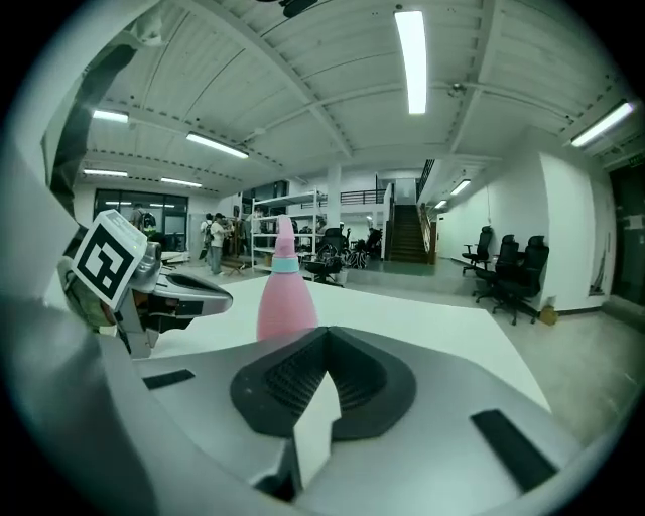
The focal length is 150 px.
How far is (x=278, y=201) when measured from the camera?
3.599 meters

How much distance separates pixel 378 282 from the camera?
3127mm

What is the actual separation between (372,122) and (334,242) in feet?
7.478

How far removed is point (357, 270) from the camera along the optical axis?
10.810ft

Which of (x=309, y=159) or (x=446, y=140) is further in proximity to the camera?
(x=309, y=159)

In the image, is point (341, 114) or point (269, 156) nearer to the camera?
point (341, 114)

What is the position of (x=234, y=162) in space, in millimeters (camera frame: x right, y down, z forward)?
(-2363, -2361, 3228)

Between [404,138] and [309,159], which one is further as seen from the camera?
[309,159]

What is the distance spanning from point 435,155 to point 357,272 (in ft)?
9.879

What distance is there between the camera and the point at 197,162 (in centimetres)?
282.8

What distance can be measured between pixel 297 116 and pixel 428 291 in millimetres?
4014

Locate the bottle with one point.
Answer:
[287,287]

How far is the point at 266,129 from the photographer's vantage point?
7.146ft

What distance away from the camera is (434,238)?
154.00 inches

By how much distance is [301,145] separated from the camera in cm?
284.1

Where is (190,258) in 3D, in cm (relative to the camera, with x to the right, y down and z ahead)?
(-470.3, 16.3, 427.0)

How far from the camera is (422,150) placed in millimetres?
2430

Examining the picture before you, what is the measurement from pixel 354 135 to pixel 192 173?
4411 mm
